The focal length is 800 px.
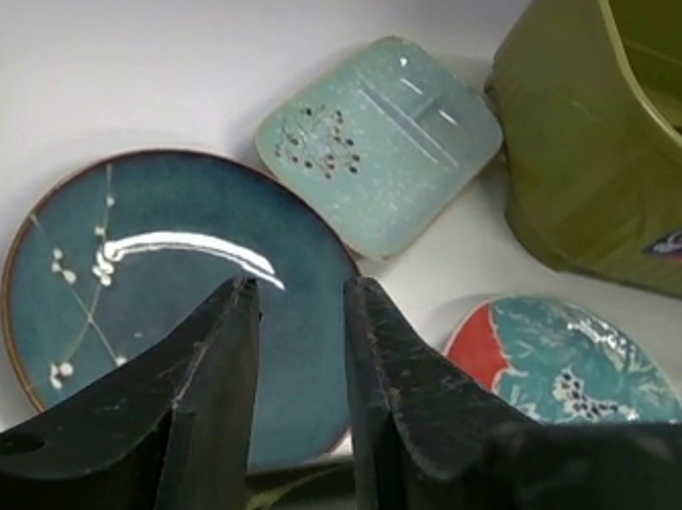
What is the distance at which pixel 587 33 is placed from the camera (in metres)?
0.538

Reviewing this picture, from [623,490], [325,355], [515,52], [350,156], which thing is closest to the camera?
[623,490]

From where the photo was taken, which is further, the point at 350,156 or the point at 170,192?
the point at 350,156

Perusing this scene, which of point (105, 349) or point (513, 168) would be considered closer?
point (105, 349)

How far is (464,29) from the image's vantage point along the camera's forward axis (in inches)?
28.88

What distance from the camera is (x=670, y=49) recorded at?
2.414 feet

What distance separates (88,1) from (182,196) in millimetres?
180

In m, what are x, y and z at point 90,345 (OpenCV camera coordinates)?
(-0.134, 0.048, 0.428)

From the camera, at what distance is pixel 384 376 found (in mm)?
95

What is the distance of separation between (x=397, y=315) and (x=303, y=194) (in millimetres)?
427

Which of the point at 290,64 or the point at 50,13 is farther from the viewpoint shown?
the point at 290,64

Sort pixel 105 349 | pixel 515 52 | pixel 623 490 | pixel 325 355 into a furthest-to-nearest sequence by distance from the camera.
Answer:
1. pixel 515 52
2. pixel 325 355
3. pixel 105 349
4. pixel 623 490

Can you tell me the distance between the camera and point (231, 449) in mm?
122

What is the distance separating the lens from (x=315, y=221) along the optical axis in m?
0.512

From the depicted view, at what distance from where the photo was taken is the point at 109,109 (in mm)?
516

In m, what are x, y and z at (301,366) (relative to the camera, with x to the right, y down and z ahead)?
(-0.023, 0.064, 0.469)

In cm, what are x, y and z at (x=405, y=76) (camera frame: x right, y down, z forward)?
(5.1, -14.4, 63.5)

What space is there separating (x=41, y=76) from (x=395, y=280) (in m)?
0.270

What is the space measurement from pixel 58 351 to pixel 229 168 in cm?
15.8

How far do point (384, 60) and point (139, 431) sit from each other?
22.98 inches

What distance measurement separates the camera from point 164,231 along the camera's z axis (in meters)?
0.483

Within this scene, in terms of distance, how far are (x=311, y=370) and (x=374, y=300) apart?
34.5 centimetres

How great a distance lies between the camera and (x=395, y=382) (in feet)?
0.305
